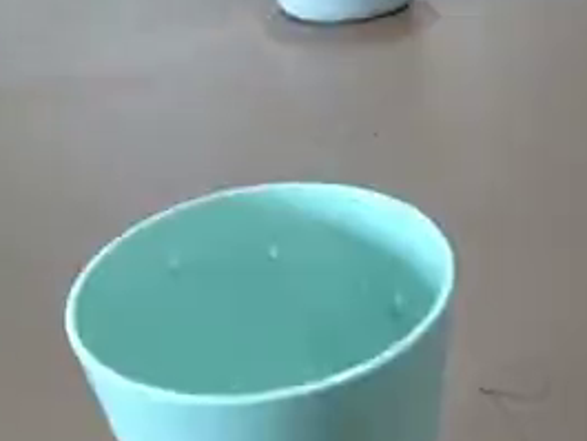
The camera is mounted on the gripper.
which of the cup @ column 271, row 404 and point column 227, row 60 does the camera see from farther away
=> Point column 227, row 60.
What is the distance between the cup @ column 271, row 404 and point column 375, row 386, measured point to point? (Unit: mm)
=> 19 millimetres.
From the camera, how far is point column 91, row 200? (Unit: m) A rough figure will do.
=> 0.40 metres.
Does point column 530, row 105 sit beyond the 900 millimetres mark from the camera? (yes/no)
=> No.
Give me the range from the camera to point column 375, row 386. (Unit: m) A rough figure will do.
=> 0.15 metres.
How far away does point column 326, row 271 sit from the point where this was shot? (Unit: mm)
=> 207 millimetres.
